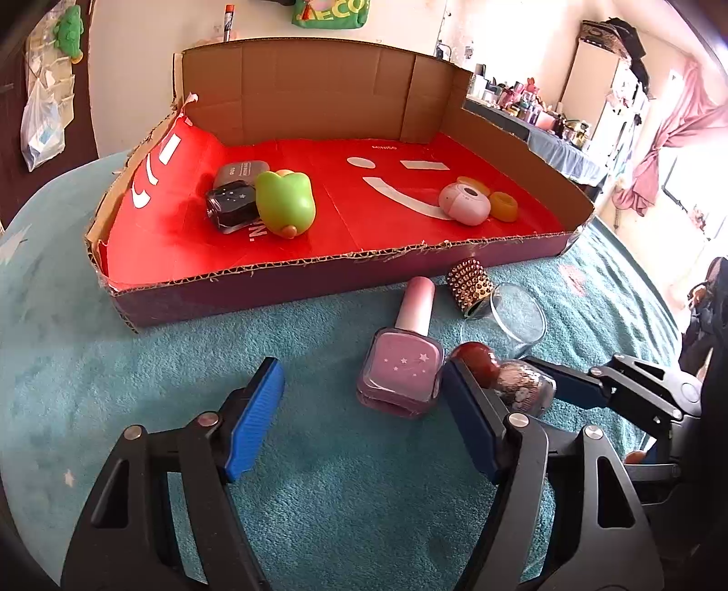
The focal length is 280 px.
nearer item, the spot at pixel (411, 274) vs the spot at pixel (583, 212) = the spot at pixel (411, 274)
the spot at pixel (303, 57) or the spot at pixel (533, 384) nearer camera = the spot at pixel (533, 384)
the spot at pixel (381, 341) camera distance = 12.3 cm
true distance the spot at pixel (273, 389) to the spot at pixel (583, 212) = 28.3 cm
